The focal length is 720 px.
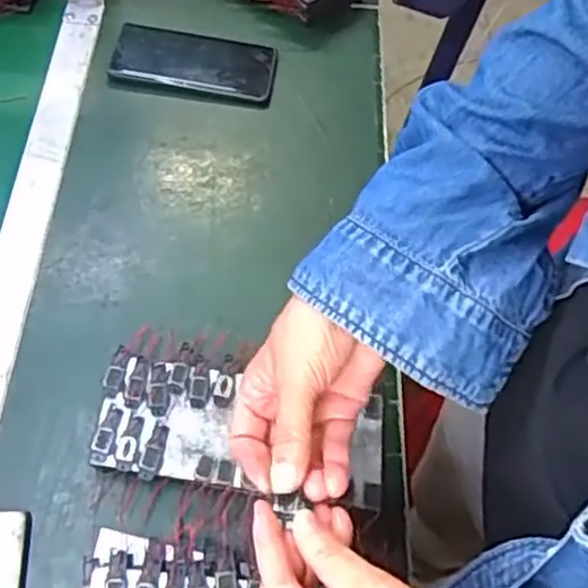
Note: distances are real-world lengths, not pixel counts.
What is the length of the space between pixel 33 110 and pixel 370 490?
0.457 metres

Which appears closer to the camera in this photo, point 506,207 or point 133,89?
point 506,207

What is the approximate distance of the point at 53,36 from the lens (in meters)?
0.715

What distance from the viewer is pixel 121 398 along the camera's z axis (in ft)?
1.712

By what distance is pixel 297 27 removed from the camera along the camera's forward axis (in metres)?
0.738

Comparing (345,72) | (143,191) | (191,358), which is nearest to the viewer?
(191,358)

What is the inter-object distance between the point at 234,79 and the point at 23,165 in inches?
8.73

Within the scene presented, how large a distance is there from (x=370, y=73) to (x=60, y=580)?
0.531 meters

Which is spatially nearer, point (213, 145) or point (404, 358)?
point (404, 358)

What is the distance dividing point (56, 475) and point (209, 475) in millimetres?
112

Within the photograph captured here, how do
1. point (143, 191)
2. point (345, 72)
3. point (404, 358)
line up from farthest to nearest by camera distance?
point (345, 72) > point (143, 191) > point (404, 358)

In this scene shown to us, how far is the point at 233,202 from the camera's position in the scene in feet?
2.111

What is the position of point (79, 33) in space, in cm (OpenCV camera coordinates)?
(-22.3, -27.2, 71.0)

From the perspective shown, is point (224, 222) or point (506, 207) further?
point (224, 222)

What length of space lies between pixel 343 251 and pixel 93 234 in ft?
0.933

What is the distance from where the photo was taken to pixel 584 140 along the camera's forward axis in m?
0.402

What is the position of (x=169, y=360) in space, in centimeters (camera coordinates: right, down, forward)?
(-9.4, 5.0, 54.7)

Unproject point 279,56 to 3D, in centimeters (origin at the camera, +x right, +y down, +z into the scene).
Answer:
(-1.4, -24.1, 71.6)

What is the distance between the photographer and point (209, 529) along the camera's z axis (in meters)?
0.507

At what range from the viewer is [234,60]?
0.707 metres

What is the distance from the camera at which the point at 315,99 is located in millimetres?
705

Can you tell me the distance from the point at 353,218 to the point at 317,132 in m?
0.294

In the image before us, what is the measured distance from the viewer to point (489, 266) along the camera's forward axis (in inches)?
15.90
